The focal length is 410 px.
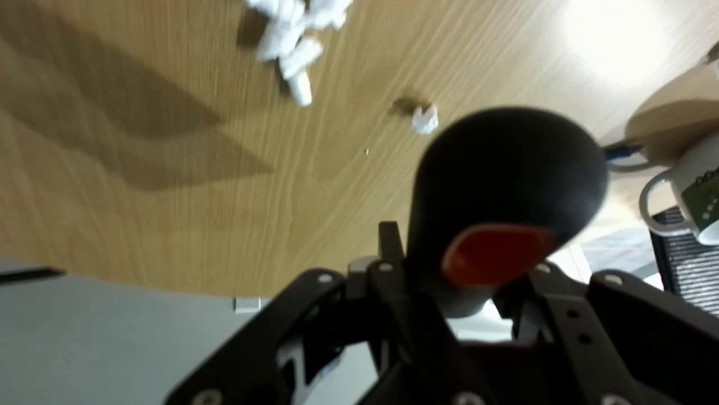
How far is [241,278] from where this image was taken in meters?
0.573

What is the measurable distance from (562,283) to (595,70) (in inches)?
10.46

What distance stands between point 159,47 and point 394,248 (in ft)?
0.635

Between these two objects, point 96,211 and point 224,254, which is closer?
point 96,211

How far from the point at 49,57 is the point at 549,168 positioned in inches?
10.72

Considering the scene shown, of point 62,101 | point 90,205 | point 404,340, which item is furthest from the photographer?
point 90,205

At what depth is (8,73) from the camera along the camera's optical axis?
0.236 m

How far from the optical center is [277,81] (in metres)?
0.279

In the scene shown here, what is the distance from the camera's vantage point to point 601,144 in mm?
411

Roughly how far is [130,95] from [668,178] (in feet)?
1.697

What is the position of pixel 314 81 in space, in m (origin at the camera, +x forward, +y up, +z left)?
(0.286, 0.085, 0.034)

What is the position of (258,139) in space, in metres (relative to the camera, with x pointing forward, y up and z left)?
(0.326, 0.051, 0.082)

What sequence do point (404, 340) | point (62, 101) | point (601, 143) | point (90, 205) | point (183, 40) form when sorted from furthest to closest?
point (601, 143) → point (90, 205) → point (62, 101) → point (183, 40) → point (404, 340)

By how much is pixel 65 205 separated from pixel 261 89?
0.704 ft

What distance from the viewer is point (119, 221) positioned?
39.2 centimetres

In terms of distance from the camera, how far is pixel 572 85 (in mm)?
330

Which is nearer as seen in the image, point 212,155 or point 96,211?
point 212,155

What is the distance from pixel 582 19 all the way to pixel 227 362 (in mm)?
301

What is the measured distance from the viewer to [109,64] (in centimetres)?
24.3

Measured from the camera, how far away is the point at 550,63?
1.003ft

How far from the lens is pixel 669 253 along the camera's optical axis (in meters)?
0.604

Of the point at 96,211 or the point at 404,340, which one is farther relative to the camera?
the point at 96,211

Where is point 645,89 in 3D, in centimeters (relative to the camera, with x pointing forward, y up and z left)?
(34.7, 9.6, -23.7)
